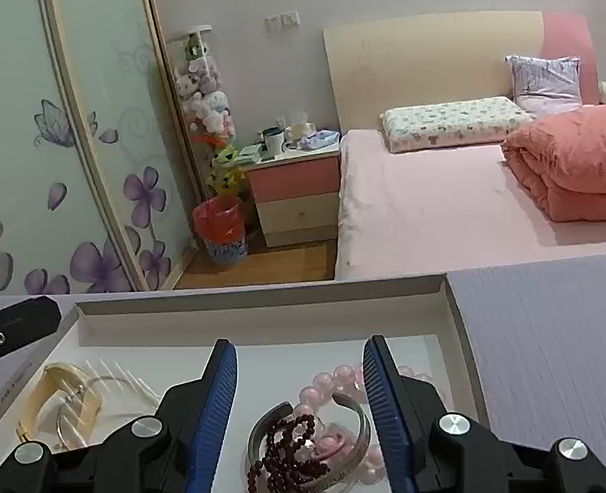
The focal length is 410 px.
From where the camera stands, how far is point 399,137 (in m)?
1.63

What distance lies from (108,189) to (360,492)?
1.61 meters

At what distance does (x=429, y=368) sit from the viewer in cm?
24.3

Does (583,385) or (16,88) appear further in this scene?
(16,88)

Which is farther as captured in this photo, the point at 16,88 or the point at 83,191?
the point at 83,191

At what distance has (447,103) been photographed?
72.95 inches

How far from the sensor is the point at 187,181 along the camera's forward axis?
2.27 meters

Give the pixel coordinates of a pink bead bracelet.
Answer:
[335,386]

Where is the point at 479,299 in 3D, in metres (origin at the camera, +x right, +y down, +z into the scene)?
(0.139, 0.041, 0.297)

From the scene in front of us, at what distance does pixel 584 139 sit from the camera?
2.811 feet

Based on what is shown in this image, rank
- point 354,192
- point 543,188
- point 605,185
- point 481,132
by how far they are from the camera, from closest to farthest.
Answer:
point 605,185, point 543,188, point 354,192, point 481,132

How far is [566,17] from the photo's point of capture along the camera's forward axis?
1589 millimetres

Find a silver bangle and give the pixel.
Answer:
(358, 455)

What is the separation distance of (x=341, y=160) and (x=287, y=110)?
0.52m

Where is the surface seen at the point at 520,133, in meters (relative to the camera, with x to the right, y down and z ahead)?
(0.708, -0.366, 1.151)

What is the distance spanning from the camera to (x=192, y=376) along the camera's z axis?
0.28 metres

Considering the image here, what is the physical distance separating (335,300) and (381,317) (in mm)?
36

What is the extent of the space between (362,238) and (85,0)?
1.56 meters

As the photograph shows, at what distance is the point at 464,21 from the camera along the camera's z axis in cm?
171.9

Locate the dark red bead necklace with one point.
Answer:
[276,484]

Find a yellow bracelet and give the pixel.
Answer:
[58,399]
